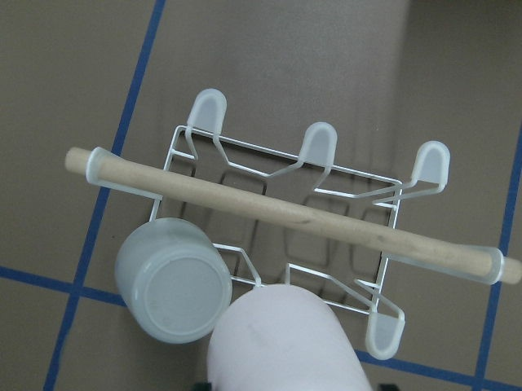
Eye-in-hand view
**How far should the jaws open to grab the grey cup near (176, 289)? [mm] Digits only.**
57

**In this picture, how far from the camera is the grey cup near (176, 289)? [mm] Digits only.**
211

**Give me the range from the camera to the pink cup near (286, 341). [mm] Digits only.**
142

